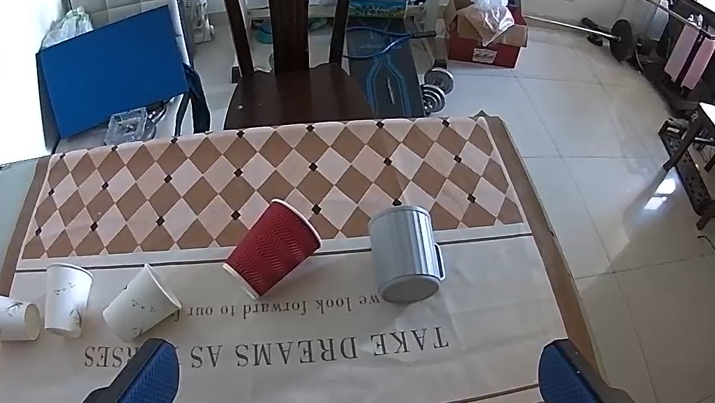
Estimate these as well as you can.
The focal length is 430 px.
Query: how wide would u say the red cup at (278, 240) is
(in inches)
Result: 2.9 inches.
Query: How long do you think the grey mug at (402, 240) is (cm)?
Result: 12.3 centimeters.
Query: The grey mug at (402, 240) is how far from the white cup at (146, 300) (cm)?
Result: 32.9 centimeters.
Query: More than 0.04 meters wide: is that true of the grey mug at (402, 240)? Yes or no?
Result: Yes.
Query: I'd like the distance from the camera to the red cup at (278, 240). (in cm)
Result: 53.0 centimeters.
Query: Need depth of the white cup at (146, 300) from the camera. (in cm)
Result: 48.1 centimeters.
